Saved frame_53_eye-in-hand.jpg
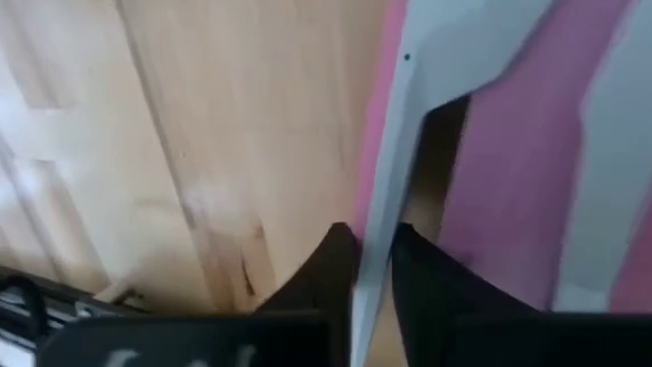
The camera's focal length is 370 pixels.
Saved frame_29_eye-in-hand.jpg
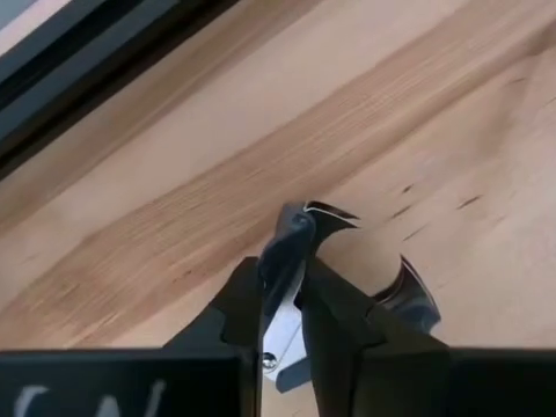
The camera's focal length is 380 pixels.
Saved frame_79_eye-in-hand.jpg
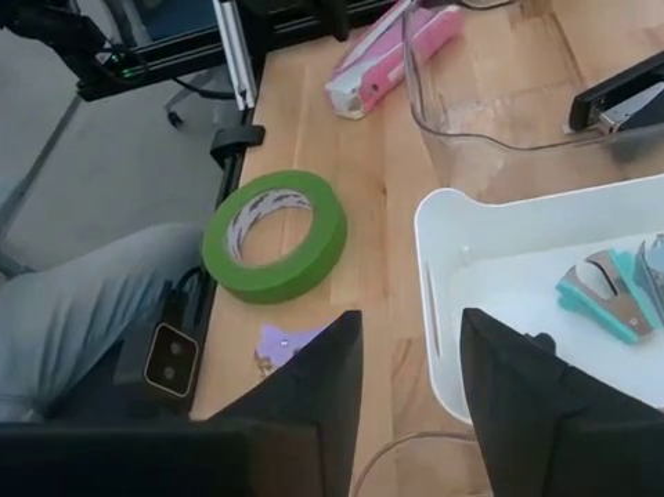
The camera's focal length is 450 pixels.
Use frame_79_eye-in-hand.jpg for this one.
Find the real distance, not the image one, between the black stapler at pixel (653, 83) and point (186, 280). about 39.6 cm
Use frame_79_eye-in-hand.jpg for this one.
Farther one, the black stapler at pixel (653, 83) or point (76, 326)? point (76, 326)
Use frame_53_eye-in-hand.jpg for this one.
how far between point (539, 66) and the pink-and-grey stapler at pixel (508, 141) about 2.2 cm
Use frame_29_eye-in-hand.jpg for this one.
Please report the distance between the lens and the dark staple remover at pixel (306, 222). about 11.4 cm
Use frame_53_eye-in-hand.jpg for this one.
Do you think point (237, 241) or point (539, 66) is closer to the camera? point (539, 66)
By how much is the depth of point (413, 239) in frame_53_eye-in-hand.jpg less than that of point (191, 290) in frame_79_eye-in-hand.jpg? 28.2 cm
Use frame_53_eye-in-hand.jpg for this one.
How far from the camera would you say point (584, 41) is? about 8.8 cm
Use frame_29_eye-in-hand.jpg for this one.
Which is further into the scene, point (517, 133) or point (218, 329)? point (517, 133)
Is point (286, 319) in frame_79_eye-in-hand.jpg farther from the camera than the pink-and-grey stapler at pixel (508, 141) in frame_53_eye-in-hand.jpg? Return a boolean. true
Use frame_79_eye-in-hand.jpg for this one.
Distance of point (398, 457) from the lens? about 25.9 cm
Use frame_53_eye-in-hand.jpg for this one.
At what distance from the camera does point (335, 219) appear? about 14.6 cm
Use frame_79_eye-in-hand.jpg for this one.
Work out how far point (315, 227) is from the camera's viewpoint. about 35.1 cm
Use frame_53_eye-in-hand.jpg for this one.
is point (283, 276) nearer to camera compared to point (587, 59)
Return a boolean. false
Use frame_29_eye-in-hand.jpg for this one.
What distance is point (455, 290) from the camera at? about 12.7 cm
